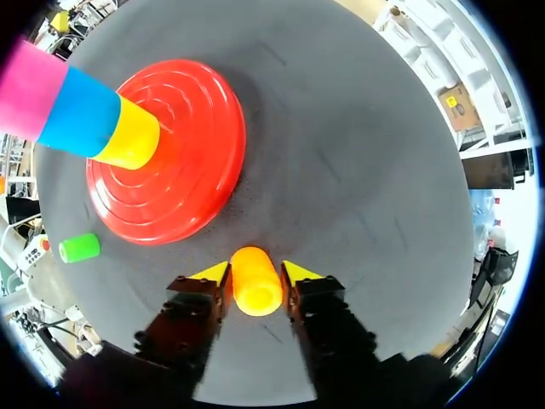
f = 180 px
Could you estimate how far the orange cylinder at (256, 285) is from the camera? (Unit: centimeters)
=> about 8.7 cm
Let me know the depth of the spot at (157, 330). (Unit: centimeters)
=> about 5.1 cm
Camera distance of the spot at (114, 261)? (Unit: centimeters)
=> about 14.0 cm
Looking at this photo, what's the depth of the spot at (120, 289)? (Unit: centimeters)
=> about 14.1 cm
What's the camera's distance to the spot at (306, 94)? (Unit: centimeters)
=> about 13.0 cm
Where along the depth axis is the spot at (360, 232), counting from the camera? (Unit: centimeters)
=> about 13.1 cm
